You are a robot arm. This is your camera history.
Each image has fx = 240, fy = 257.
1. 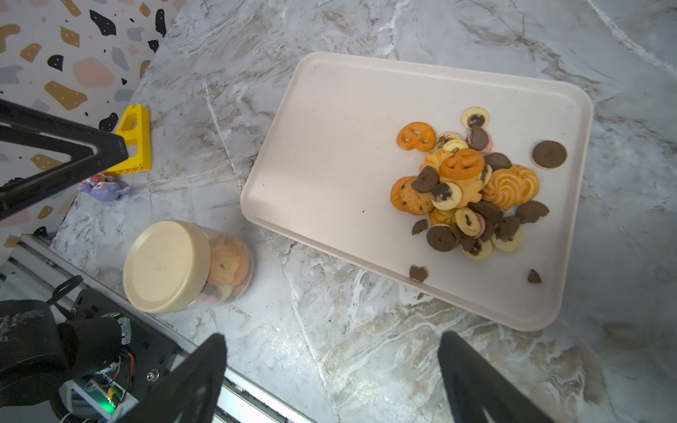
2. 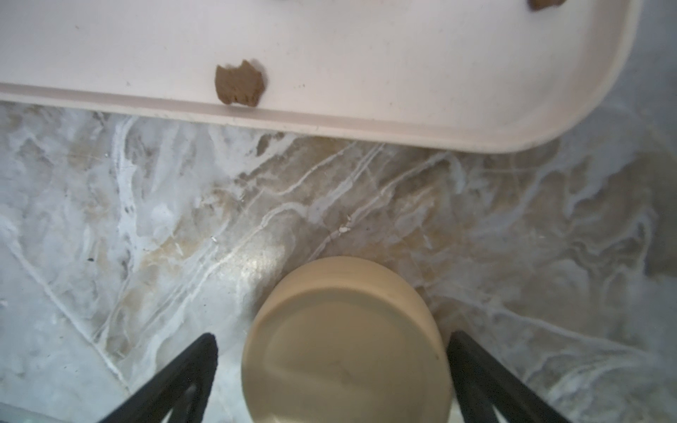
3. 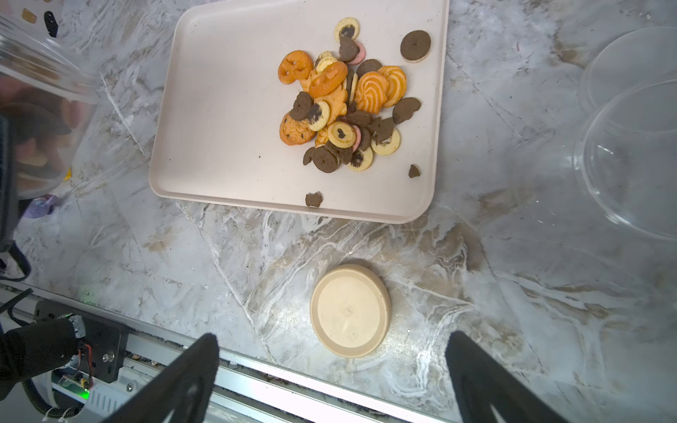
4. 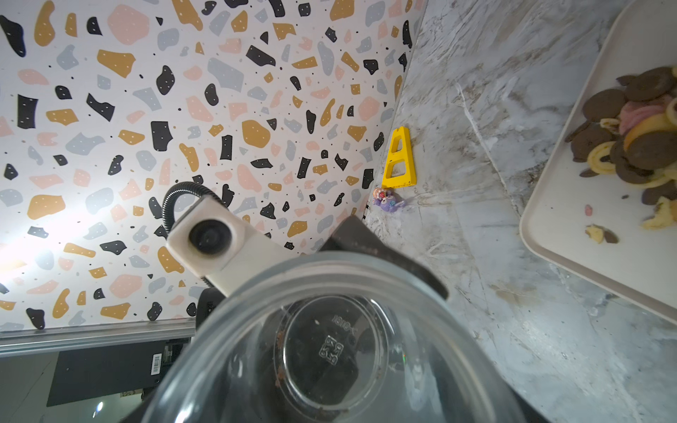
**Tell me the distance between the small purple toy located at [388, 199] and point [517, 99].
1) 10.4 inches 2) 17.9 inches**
1

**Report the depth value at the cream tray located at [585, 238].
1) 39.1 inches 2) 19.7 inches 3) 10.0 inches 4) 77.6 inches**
3

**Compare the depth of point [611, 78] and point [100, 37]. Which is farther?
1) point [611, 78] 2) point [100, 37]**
2

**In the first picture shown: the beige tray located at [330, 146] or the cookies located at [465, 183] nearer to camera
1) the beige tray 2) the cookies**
2

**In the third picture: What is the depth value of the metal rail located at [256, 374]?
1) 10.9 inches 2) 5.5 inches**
1

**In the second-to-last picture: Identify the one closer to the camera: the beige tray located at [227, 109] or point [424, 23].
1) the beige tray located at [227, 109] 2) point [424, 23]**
2

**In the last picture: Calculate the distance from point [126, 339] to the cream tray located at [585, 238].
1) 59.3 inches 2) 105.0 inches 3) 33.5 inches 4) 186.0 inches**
3

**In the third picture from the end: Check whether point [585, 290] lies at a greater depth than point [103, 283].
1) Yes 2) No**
2

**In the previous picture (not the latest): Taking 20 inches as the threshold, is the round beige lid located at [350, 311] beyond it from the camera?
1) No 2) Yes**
1

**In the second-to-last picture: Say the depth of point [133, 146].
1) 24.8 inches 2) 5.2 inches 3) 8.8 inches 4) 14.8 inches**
4

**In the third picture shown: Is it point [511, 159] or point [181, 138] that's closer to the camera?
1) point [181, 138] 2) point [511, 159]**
2

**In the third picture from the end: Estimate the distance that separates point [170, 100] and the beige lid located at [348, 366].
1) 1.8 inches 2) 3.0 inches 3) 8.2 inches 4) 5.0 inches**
4

